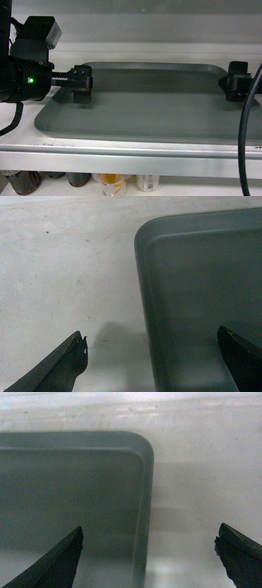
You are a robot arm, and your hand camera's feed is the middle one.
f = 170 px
> How far forward until the jaws are level with the tray at pixel (205, 278)?
[A] 5.0 cm
[B] 21.8 cm
[C] 2.4 cm
[D] 10.5 cm
A
> Please say whether the tray at pixel (205, 278) lies to the right of the robot's hand.
[A] No
[B] Yes
B
> Looking through the gripper camera, what's the vertical distance between the gripper's aim line and the tray at pixel (205, 278)? [centimeters]
up 1.4 cm
